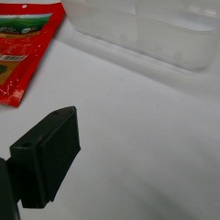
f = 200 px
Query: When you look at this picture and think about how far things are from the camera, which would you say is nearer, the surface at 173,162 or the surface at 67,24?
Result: The surface at 173,162.
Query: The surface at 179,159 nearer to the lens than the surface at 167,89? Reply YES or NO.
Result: YES.
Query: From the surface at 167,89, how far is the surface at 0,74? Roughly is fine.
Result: About 185 mm.
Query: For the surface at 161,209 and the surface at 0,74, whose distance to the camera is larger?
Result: The surface at 0,74.
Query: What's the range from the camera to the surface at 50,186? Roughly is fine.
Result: About 75 mm.
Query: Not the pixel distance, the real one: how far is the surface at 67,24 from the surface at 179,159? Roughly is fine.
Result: About 272 mm.
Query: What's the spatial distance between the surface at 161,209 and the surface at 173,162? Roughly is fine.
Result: About 36 mm.
